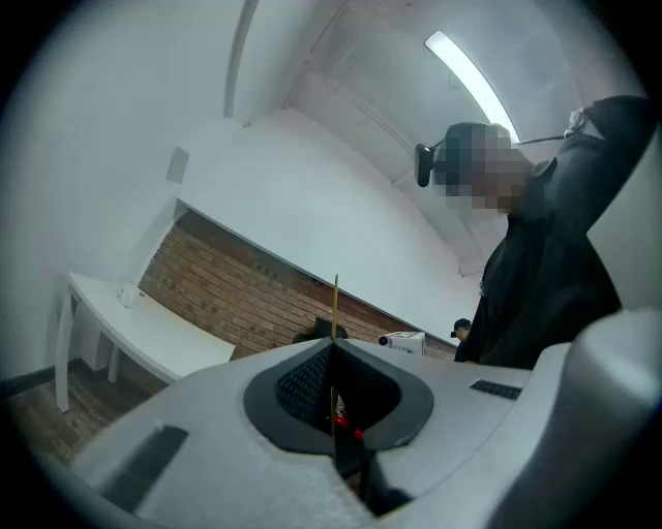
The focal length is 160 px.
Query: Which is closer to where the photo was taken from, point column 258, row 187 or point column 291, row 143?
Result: Point column 258, row 187.
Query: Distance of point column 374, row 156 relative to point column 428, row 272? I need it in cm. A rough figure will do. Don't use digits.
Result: One hundred eighty centimetres.
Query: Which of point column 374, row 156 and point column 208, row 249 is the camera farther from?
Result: Point column 374, row 156.
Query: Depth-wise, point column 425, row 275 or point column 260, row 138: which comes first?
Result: Point column 260, row 138.
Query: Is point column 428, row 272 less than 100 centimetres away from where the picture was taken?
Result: No.
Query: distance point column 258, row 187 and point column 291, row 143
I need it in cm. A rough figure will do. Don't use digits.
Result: Sixty-seven centimetres.
